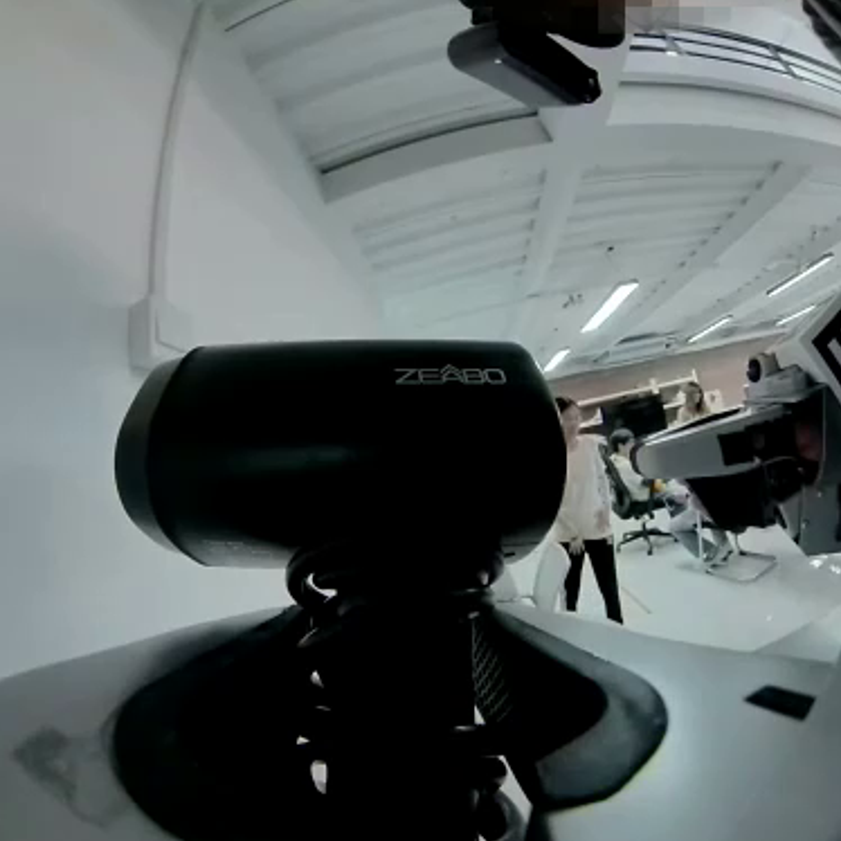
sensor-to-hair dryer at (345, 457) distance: 9.6 centimetres.
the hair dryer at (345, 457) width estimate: 6.3 centimetres.
